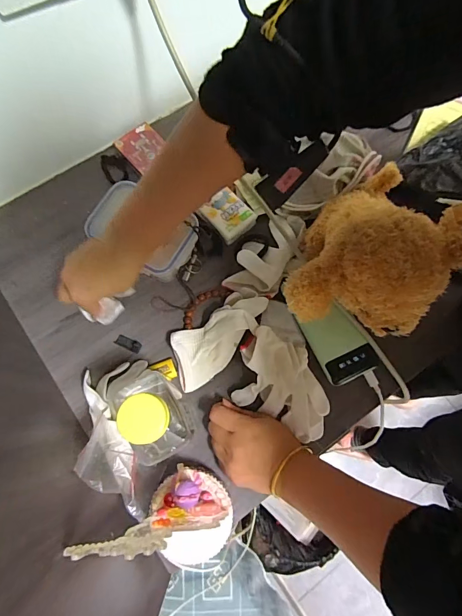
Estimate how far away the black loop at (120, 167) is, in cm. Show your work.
Opposite edges: (104, 154), (114, 184)
Real size: about 4.6 cm
Size in the image = sqrt((114 - 104)^2 + (184 - 154)^2) = 32 px
Focal length: about 370 px
Distance = focal length * real size / size in the image = 370 * 4.6 / 32 = 53.2 cm
